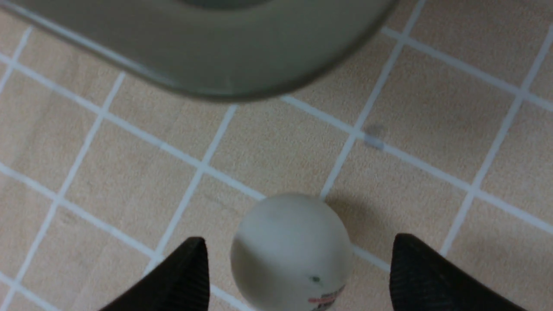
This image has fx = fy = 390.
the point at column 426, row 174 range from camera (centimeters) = 15
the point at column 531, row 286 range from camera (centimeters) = 14
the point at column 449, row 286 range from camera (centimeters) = 8
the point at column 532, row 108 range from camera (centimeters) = 15
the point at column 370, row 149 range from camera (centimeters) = 15
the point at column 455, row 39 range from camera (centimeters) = 15
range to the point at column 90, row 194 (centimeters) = 16
